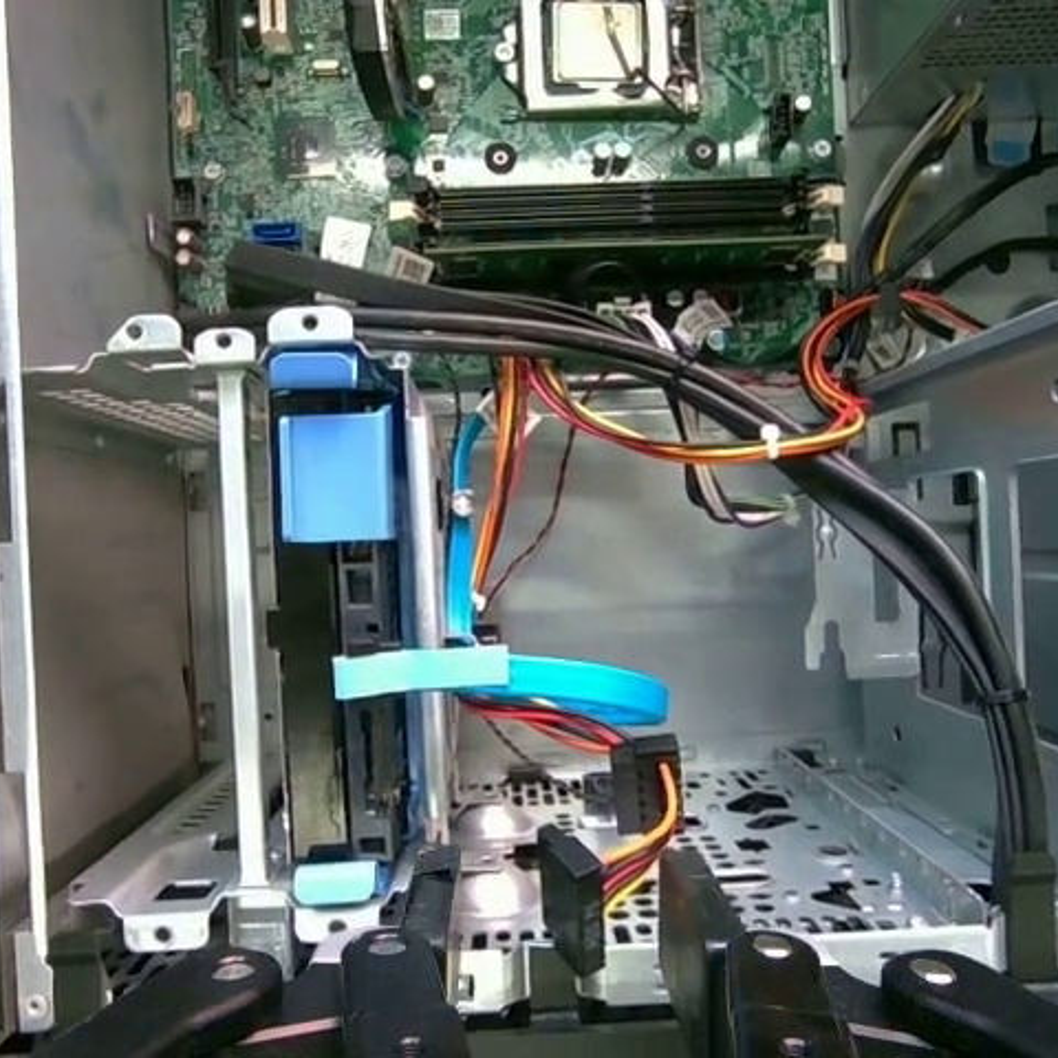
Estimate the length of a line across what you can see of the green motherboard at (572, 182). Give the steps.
True size ≈ 23.7 cm
Endpoints: (175, 182), (834, 182)
Apparent size = 834 - 175 = 659 px
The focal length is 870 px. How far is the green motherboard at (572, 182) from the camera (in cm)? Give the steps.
Distance = focal length · true size / apparent size = 870 · 23.7 / 659 = 31.3 cm
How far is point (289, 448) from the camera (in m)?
0.177
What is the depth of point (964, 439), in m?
0.246
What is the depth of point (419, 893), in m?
0.132
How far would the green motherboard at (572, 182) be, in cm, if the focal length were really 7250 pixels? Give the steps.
Distance = focal length · true size / apparent size = 7250 · 23.7 / 659 = 260.7 cm
